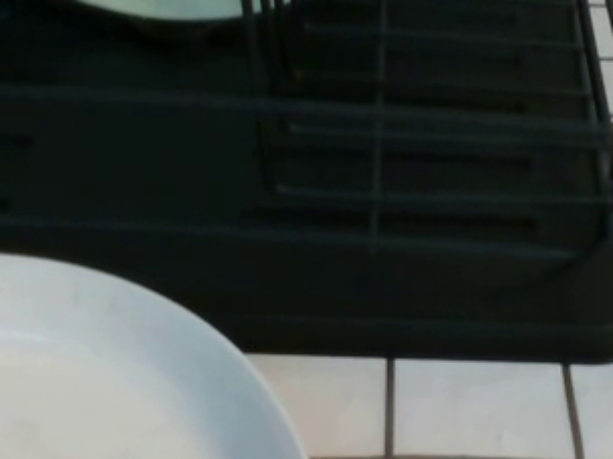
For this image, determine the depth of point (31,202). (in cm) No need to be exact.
Around 37 centimeters.
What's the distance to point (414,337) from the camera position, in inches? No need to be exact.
Around 14 inches.
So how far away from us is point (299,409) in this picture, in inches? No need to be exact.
Around 13 inches.
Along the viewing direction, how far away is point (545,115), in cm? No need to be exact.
Around 42 centimeters.
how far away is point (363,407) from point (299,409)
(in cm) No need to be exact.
Around 2 centimeters.
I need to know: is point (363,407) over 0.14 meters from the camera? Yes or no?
Yes.
